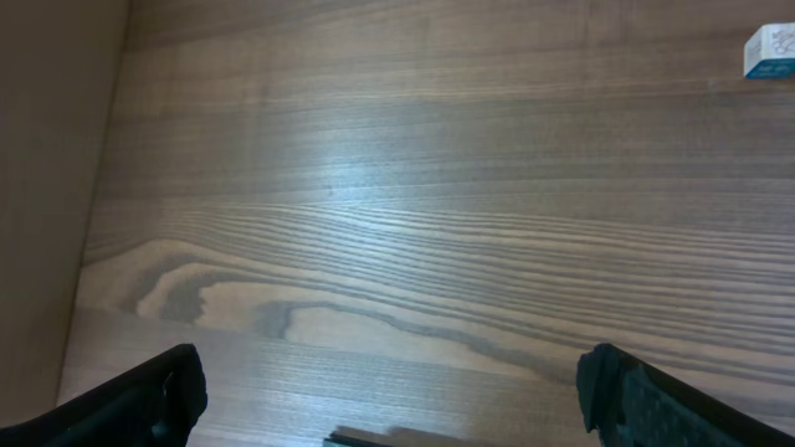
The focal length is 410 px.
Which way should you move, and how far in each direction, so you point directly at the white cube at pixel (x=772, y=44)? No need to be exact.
Right: 12 inches, then up: 2 inches
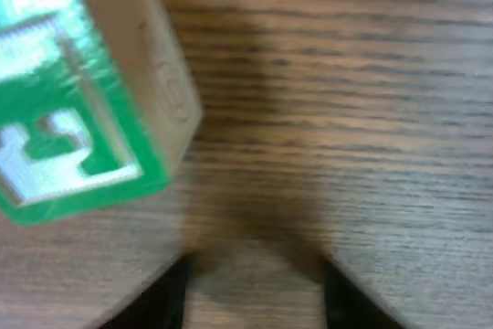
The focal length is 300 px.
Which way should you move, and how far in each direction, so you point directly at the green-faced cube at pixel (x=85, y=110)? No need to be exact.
Left: 1 inch, then up: 2 inches
